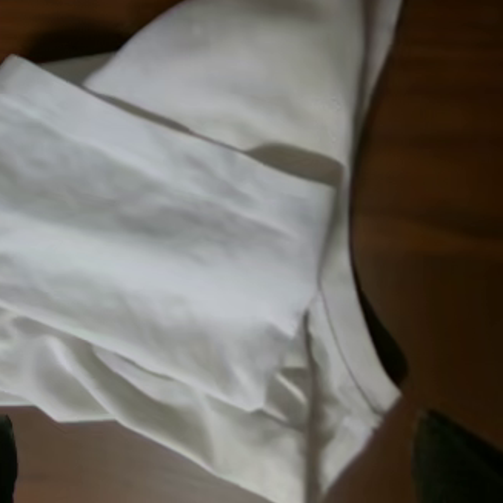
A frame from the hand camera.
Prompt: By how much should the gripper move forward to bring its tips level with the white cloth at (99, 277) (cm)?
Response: About 14.9 centimetres.

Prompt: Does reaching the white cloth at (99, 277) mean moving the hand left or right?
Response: Left.

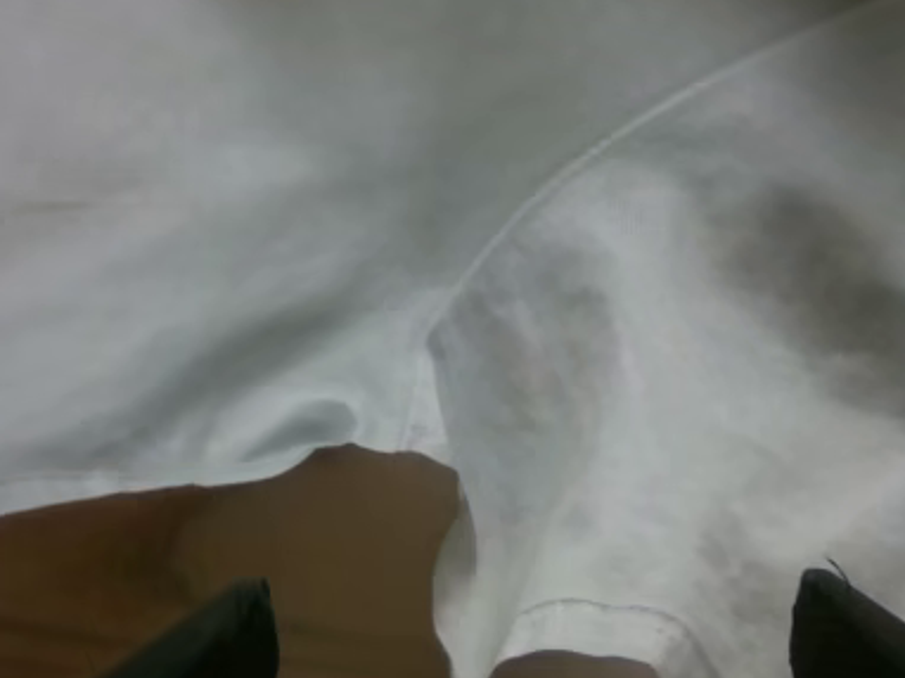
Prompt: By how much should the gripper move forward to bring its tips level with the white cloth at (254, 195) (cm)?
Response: About 5.7 centimetres.

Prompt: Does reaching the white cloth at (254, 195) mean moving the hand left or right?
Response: Left.

